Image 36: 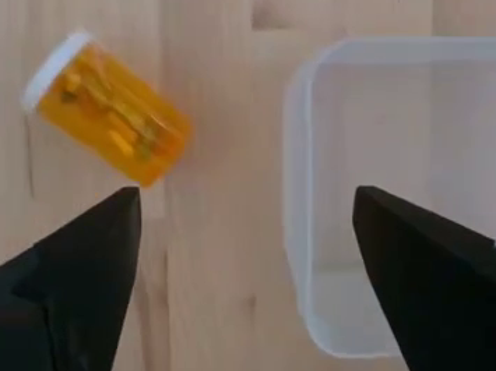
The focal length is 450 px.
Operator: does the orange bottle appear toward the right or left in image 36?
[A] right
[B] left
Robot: B
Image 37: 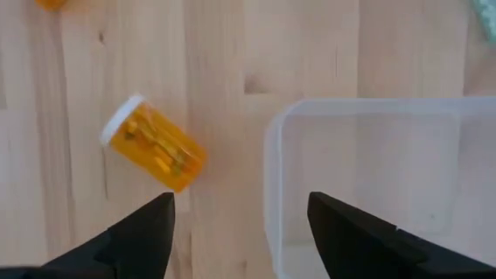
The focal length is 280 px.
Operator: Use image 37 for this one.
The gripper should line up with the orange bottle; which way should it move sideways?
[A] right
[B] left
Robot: B
